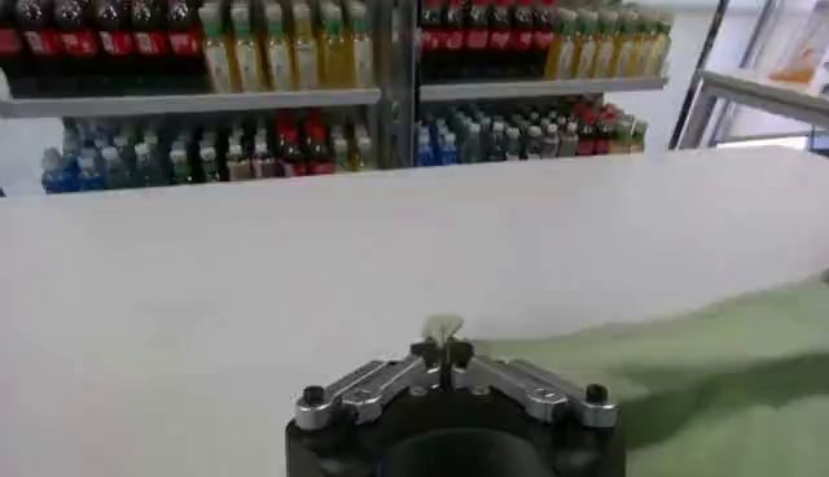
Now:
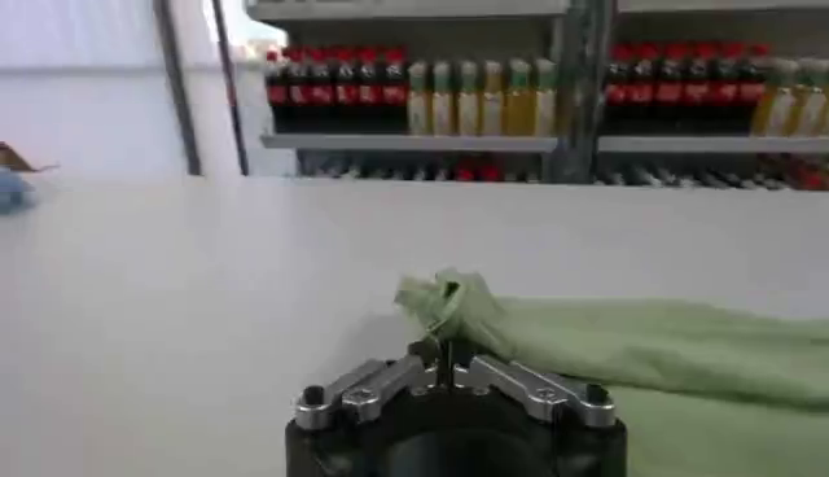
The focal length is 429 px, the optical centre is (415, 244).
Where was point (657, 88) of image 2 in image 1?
[467, 36]
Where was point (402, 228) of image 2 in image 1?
[215, 267]
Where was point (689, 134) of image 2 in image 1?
[498, 80]
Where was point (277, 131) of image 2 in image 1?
[18, 95]
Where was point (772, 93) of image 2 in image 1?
[559, 41]
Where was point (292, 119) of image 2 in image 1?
[37, 79]
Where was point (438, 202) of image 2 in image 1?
[257, 216]
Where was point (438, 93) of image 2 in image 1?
[241, 42]
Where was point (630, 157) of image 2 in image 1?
[450, 103]
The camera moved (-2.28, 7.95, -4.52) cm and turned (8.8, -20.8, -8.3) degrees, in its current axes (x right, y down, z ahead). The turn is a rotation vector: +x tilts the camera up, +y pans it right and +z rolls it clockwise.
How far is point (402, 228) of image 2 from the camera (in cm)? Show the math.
Match in image 1: (215, 267)
Lens distortion: small
With the camera's turn undone = (215, 267) rotated by (-8.8, 20.8, 8.3) degrees = (376, 313)
Shift in y = 313 - 228 = 85 px
Pixels from centre = 313 - 244 = 69 px
Depth = (focal length * move down - pixels from centre * move ahead) / shift = (429 * 7.95 - 69 * (-4.52)) / 85 = (3410.55 - (-311.88)) / 85 = 3722.43 / 85 = 43.8 cm
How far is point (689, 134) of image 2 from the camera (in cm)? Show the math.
Match in image 1: (498, 80)
Lens distortion: small
With the camera's turn undone = (498, 80) rotated by (-8.8, 20.8, 8.3) degrees = (694, 160)
Shift in y = 160 - 134 = 26 px
Pixels from centre = 160 - 244 = -84 px
Depth = (focal length * move down - pixels from centre * move ahead) / shift = (429 * 7.95 - (-84) * (-4.52)) / 26 = (3410.55 - 379.68) / 26 = 3030.87 / 26 = 116.6 cm
